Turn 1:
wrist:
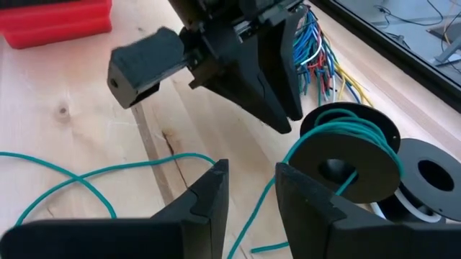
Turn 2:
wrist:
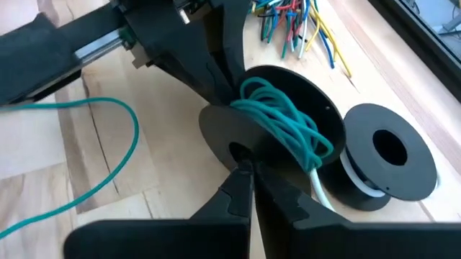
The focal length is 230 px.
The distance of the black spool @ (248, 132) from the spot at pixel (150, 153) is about 70 mm.
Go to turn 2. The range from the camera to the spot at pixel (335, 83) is 215 mm.
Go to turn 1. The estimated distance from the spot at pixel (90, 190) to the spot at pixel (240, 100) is 120 mm.
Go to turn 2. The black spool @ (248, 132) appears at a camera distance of 107 mm.
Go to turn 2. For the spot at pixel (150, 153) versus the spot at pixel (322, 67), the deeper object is the spot at pixel (322, 67).
